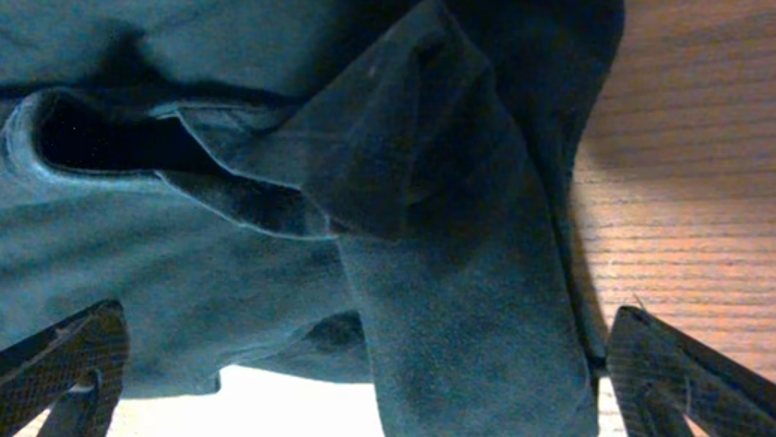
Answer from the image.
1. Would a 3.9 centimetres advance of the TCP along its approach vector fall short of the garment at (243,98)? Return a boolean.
true
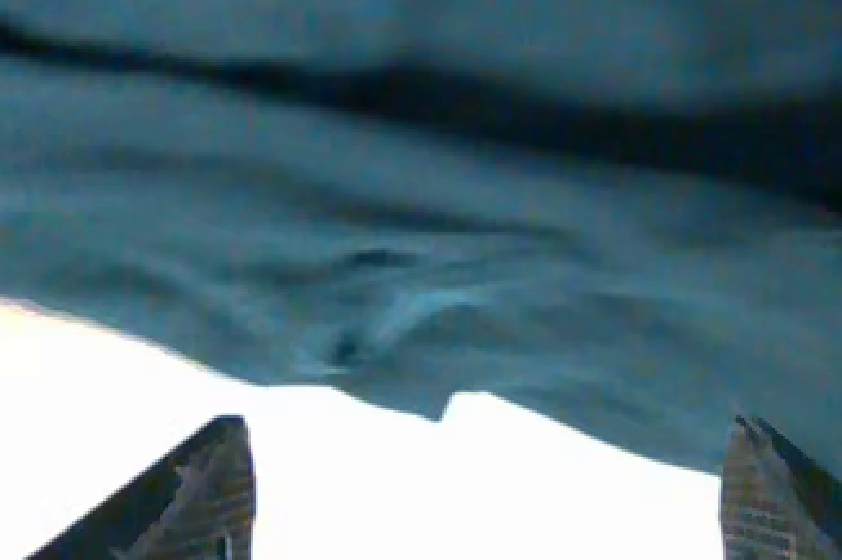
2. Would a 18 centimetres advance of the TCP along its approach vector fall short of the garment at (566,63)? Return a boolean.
false
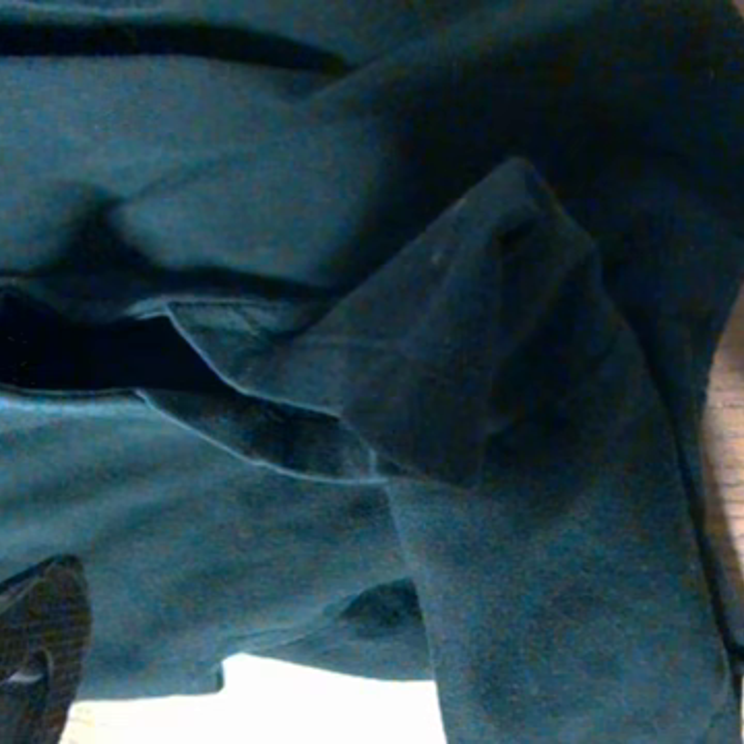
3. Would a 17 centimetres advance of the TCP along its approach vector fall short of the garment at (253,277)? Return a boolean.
false
